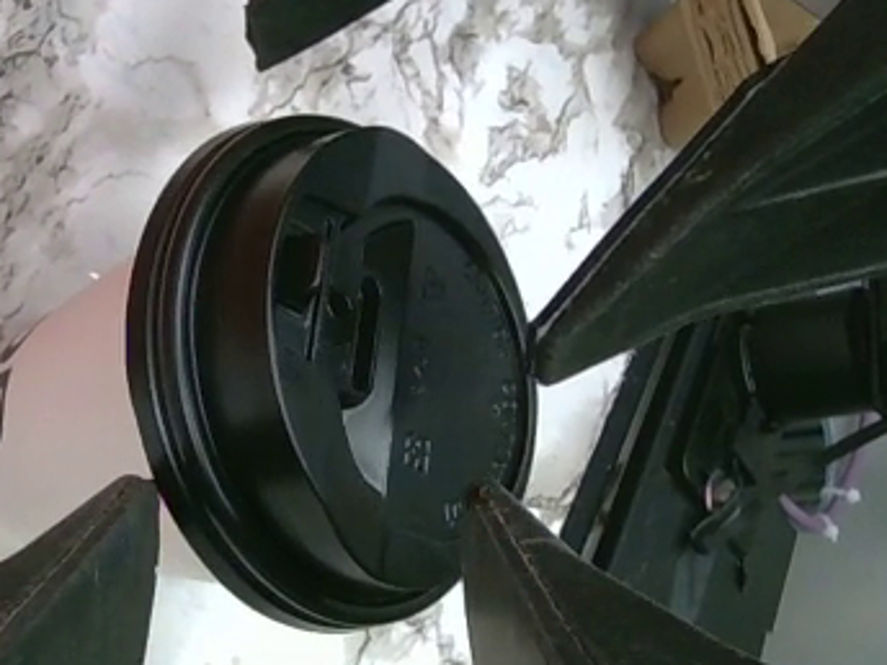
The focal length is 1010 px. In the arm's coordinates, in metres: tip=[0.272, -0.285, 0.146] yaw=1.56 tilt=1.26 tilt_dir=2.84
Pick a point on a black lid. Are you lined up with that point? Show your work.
Black lid: pixel (328, 323)
Where the gripper would land if lowered vertically: (295, 504)
Gap right in the picture ≈ 0.005 m
Gap up in the picture ≈ 0.029 m
Picture right, in the arm's axes = (cos(yaw), sin(yaw)) = (cos(1.56), sin(1.56)) = (0.011, 1.000)
Picture up, in the arm's axes = (-sin(yaw), cos(yaw)) = (-1.000, 0.011)
Move = gap right × picture right + gap up × picture up = 0.005 × (0.011, 1.000) + 0.029 × (-1.000, 0.011) = (-0.029, 0.005) m
Goal = tip + move = (0.272, -0.285) + (-0.029, 0.005) = (0.243, -0.280) m
Distance to move = √((-0.029)² + 0.005²) = 0.029 m
Lined up (within 0.02 m)? 0.029 ≥ 0.02, so no
